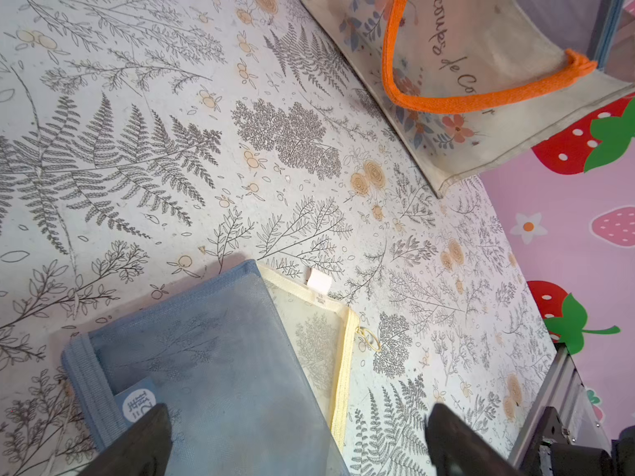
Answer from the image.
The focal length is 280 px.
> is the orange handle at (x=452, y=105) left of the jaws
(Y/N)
N
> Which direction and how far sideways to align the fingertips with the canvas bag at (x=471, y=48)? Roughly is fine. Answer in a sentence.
The arm's lateral step to align the jaws with the canvas bag at (x=471, y=48) is 16 centimetres right.
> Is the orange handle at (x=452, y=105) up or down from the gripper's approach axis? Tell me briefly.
Shift up.
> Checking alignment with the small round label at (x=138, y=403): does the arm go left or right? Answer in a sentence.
From the hand's current position, the small round label at (x=138, y=403) is to the left.
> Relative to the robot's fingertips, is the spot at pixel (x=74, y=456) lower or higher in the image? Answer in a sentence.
In the image, the spot at pixel (x=74, y=456) appears lower than the robot's fingertips.
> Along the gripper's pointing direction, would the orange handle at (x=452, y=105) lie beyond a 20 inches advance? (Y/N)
N
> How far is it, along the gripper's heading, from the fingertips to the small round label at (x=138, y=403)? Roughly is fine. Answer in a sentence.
Along the gripper's pointing direction, the small round label at (x=138, y=403) lies ahead of the fingertips by 3 centimetres.
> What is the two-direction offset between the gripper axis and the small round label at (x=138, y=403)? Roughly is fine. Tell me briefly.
Move the gripper 9 centimetres left and 4 centimetres down.
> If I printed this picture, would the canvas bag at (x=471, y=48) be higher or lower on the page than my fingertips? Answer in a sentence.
In the picture, the canvas bag at (x=471, y=48) appears higher than the fingertips.
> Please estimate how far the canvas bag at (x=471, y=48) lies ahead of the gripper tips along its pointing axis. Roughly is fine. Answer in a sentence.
To be level with the canvas bag at (x=471, y=48), the gripper must still advance 26 centimetres.
